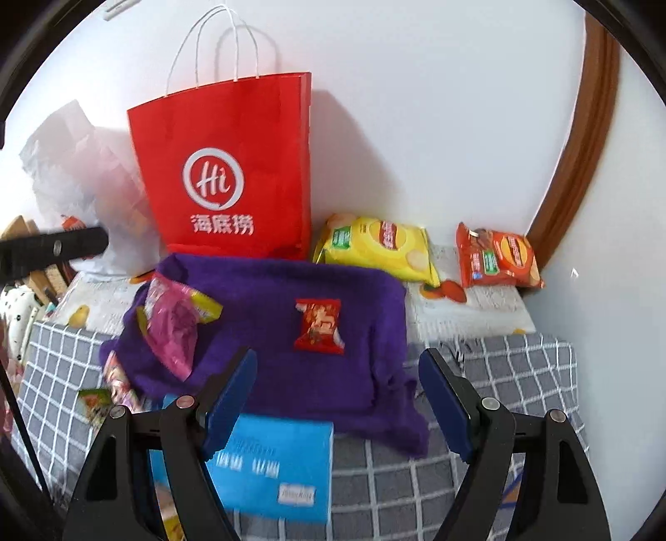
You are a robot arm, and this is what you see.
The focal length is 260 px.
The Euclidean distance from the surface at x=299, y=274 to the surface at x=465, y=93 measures 36.6 centimeters.
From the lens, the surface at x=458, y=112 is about 28.8 centimeters away.
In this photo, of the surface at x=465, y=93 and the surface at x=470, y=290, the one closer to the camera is the surface at x=465, y=93.
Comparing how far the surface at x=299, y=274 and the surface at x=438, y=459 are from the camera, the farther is the surface at x=299, y=274.
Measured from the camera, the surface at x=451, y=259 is 43.8 centimeters away.
